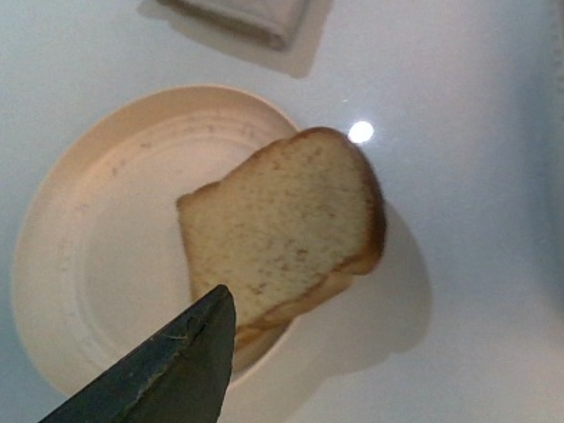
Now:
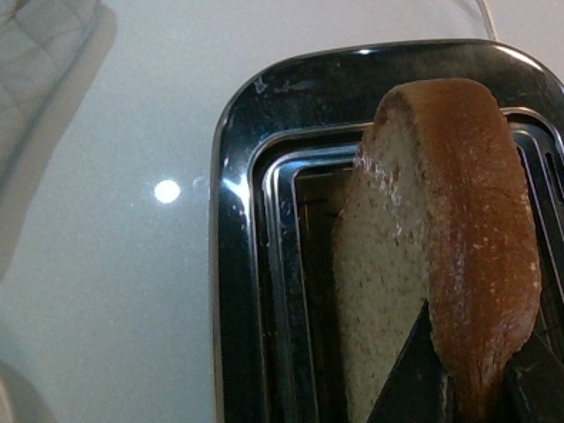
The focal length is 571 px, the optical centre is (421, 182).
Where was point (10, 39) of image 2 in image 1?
out of view
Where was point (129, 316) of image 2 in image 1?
[408, 107]
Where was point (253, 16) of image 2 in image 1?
out of view
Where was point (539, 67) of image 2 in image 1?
out of view
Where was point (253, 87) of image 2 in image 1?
out of view
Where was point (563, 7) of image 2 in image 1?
out of view
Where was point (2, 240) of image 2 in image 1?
[307, 46]
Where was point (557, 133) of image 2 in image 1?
out of view
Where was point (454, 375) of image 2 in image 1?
on the gripper
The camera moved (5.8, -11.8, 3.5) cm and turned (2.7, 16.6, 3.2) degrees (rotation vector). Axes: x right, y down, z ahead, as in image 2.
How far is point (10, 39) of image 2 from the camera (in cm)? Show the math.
In image 1: out of view, so can't triangulate
Depth by eye: about 40.9 cm
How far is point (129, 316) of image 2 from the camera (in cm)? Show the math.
In image 1: (408, 107)
Lens distortion: small
With the camera's turn undone = (408, 107) rotated by (-2.7, -16.6, -3.2) degrees = (233, 137)
Shift in y = 137 - 316 = -179 px
Pixels from centre = 137 - 182 = -45 px
Depth = (focal length * move down - pixels from centre * move ahead) / shift = (571 * (-11.8) - (-45) * 3.5) / (-179) = (-6737.8 - (-157.5)) / (-179) = -6580.3 / (-179) = 36.8 cm
